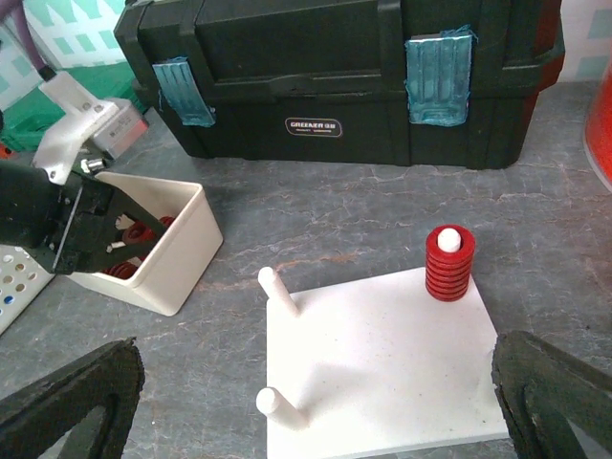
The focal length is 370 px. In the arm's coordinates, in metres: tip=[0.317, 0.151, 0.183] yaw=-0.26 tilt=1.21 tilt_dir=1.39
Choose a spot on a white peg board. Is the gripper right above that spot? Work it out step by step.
White peg board: at (383, 363)
Going straight down, the gripper lands: below the picture
Error right in the picture ≈ 0.017 m
Error up in the picture ≈ 0.058 m
Picture right, in the arm's axes = (cos(yaw), sin(yaw)) = (cos(-0.26), sin(-0.26)) = (0.966, -0.257)
Picture up, in the arm's axes = (-sin(yaw), cos(yaw)) = (0.257, 0.966)
Move = error right * picture right + error up * picture up = 0.017 * (0.966, -0.257) + 0.058 * (0.257, 0.966) = (0.031, 0.052) m
Target = tip + move = (0.317, 0.151) + (0.031, 0.052) = (0.348, 0.203) m
Distance to move = sqrt(0.031^2 + 0.052^2) = 0.061 m
Lined up (within 0.02 m)? 0.061 >= 0.02, so no
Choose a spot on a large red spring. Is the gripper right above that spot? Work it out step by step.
Large red spring: at (447, 270)
Going straight down, the gripper lands: below the picture
Error right in the picture ≈ 0.063 m
Error up in the picture ≈ 0.097 m
Picture right, in the arm's axes = (cos(yaw), sin(yaw)) = (cos(-0.26), sin(-0.26)) = (0.966, -0.257)
Picture up, in the arm's axes = (-sin(yaw), cos(yaw)) = (0.257, 0.966)
Move = error right * picture right + error up * picture up = 0.063 * (0.966, -0.257) + 0.097 * (0.257, 0.966) = (0.086, 0.078) m
Target = tip + move = (0.317, 0.151) + (0.086, 0.078) = (0.403, 0.229) m
Distance to move = sqrt(0.086^2 + 0.078^2) = 0.116 m
Lined up (within 0.02 m)? 0.116 >= 0.02, so no
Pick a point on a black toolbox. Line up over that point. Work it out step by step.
Black toolbox: at (300, 78)
Going straight down, the gripper lands: below the picture
Error right in the picture ≈ -0.017 m
Error up in the picture ≈ 0.261 m
Picture right, in the arm's axes = (cos(yaw), sin(yaw)) = (cos(-0.26), sin(-0.26)) = (0.966, -0.257)
Picture up, in the arm's axes = (-sin(yaw), cos(yaw)) = (0.257, 0.966)
Move = error right * picture right + error up * picture up = -0.017 * (0.966, -0.257) + 0.261 * (0.257, 0.966) = (0.051, 0.256) m
Target = tip + move = (0.317, 0.151) + (0.051, 0.256) = (0.368, 0.407) m
Distance to move = sqrt(0.051^2 + 0.256^2) = 0.261 m
Lined up already (within 0.02 m)? 0.261 >= 0.02, so no
